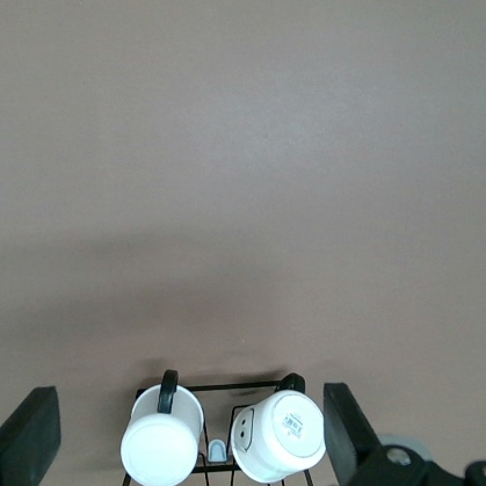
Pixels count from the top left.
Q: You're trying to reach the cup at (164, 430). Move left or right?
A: Left.
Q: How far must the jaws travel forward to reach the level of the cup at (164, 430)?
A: 31.5cm.
